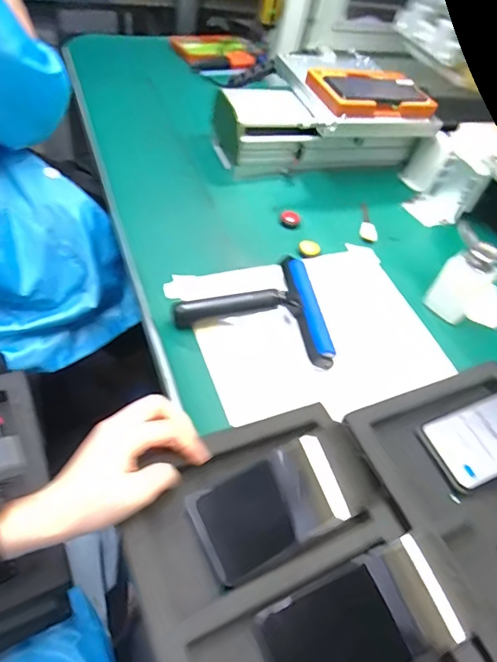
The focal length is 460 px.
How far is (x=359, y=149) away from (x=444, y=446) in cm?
53.5

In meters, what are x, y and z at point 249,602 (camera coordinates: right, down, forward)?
(0.001, 0.201, 0.341)

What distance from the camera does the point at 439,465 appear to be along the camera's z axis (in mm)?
464

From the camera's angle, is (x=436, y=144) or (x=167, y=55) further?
(x=167, y=55)

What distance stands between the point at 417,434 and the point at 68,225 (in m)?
0.572

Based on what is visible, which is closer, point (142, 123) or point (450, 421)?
point (450, 421)

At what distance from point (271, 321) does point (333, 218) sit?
24.6cm

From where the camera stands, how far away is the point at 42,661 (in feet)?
1.457

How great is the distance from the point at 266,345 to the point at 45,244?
37.3cm

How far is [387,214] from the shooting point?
75.2cm

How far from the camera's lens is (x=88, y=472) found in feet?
1.103

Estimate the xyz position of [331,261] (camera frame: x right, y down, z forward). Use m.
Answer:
(0.118, -0.099, 0.657)

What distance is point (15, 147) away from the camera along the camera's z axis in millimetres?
655

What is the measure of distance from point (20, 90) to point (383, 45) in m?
0.806

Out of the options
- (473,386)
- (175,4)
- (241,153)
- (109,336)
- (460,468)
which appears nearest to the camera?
(460,468)

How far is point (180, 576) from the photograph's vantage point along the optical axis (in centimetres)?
34.5

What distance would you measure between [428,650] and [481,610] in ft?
0.203

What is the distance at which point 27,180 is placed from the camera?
0.684m

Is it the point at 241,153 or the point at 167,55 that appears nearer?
the point at 241,153

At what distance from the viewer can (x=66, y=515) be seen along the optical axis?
1.045 ft

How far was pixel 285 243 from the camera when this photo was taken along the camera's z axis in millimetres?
681

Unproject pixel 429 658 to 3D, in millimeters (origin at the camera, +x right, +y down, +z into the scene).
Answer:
(134, 242, 340)

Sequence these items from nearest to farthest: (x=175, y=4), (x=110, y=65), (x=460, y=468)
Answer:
1. (x=460, y=468)
2. (x=110, y=65)
3. (x=175, y=4)
